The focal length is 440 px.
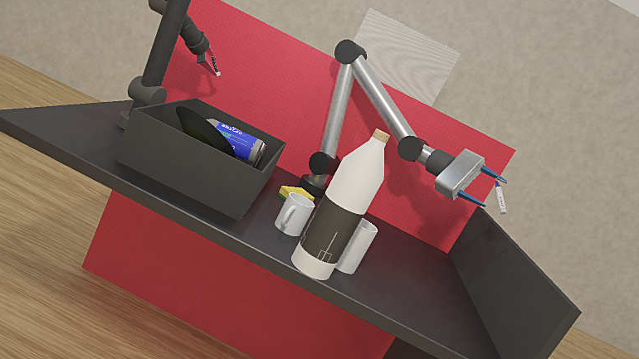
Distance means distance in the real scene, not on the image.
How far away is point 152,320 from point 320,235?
3.539 ft

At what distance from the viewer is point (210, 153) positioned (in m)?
0.907

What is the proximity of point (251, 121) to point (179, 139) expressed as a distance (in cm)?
61.6

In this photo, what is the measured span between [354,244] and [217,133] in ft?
1.298

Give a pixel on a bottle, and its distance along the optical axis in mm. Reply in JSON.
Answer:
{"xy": [341, 208], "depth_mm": 826}

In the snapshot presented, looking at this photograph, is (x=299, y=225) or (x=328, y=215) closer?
(x=328, y=215)

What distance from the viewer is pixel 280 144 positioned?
4.252 ft

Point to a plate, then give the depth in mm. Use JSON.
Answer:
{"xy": [203, 130], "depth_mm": 990}

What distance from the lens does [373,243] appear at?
1.230 metres

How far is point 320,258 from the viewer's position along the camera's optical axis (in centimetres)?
85.1

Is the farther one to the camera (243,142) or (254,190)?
(243,142)

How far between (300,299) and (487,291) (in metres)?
0.723

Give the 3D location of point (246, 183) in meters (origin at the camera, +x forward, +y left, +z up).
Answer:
(0.918, 0.153, -0.009)

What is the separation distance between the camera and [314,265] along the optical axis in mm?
856

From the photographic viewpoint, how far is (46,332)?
1355 millimetres

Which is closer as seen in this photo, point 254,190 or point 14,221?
point 254,190

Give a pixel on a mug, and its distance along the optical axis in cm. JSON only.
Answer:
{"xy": [294, 214], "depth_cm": 98.7}

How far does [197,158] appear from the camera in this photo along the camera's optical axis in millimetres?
911

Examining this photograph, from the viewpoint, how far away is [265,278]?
64.05 inches

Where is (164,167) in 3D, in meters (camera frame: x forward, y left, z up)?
(0.919, 0.328, 0.025)
